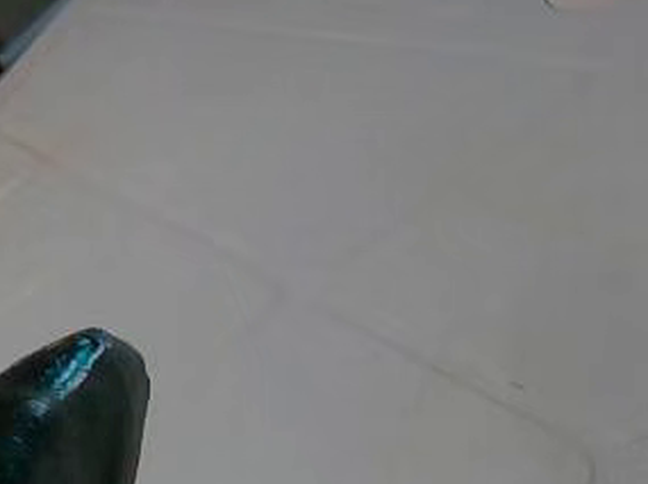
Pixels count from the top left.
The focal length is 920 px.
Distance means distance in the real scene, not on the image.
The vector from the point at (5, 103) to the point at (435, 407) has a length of 44.3 cm.
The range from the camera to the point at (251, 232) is 29.7 cm.
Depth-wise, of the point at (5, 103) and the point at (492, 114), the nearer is the point at (492, 114).
